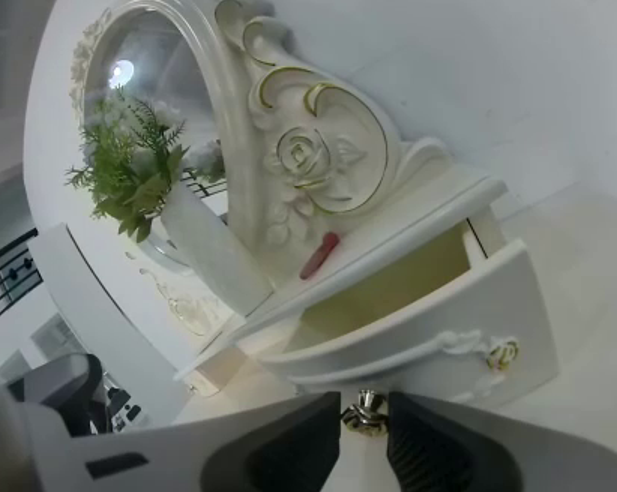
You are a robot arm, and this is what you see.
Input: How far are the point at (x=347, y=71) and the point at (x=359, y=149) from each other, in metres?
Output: Roughly 0.09 m in a straight line.
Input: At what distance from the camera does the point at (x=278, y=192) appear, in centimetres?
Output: The depth is 29 cm.
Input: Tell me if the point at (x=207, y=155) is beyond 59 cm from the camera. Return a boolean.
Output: False
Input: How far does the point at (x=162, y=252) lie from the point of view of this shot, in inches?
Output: 20 in.
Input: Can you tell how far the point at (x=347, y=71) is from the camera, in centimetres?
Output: I'd say 22 cm.
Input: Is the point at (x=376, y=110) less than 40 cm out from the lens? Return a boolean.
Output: True
